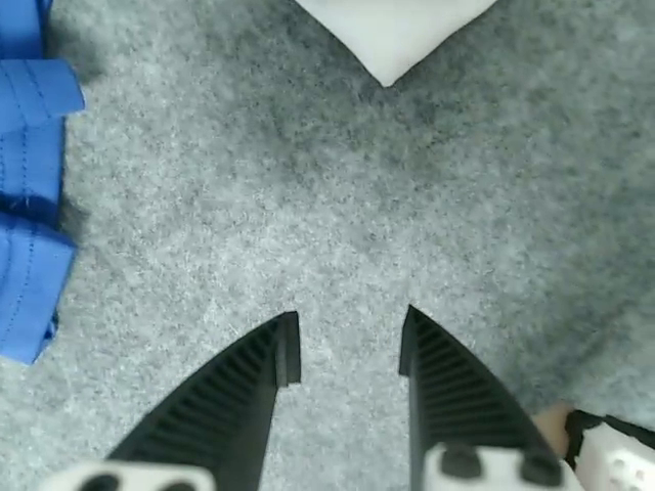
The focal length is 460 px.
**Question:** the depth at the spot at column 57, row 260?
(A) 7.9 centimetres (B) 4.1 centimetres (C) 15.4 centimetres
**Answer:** (C) 15.4 centimetres

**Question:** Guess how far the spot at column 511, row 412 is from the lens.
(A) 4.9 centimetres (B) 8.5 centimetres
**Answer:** (B) 8.5 centimetres

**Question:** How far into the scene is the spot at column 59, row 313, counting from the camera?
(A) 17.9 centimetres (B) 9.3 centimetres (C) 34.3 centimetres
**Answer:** (A) 17.9 centimetres

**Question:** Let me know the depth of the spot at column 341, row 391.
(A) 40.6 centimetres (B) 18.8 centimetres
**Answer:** (B) 18.8 centimetres

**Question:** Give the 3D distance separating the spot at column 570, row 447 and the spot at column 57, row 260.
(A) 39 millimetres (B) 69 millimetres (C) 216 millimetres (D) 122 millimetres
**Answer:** (C) 216 millimetres

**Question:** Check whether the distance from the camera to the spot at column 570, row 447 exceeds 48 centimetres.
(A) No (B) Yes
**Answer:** (A) No

